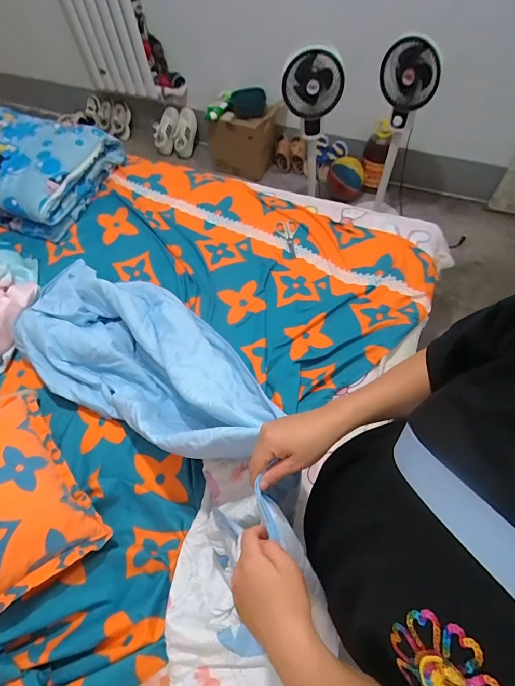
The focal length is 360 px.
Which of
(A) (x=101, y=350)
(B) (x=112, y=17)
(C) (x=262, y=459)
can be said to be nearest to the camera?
(C) (x=262, y=459)

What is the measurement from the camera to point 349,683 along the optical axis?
0.282 meters

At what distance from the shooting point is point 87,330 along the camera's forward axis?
3.313 feet

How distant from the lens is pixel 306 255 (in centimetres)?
127.0

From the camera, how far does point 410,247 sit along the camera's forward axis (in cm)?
128.3

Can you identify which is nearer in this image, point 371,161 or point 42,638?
point 42,638

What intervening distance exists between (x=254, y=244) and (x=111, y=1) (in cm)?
163.5

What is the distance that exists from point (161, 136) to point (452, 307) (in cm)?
207.5

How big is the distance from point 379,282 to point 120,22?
1984 mm

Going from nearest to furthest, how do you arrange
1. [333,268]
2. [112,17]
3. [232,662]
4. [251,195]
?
1. [232,662]
2. [333,268]
3. [251,195]
4. [112,17]

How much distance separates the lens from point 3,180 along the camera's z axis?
4.313ft

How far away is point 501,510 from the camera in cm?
21.9

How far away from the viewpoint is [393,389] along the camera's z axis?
41.7 centimetres

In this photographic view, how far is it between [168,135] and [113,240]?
148.6 centimetres

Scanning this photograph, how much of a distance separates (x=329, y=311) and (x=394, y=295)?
205 millimetres

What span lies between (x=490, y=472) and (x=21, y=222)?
159.4 cm

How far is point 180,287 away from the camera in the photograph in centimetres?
123.6

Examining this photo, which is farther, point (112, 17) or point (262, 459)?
point (112, 17)

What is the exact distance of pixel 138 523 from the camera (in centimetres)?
83.2

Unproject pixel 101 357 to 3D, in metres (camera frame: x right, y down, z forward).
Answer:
(-0.424, 0.045, 0.997)

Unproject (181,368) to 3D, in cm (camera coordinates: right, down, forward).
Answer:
(-17.8, 6.6, 85.7)

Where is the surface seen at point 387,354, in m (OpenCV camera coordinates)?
(0.363, 0.038, 1.001)

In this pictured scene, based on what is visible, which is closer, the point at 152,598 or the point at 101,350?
the point at 152,598
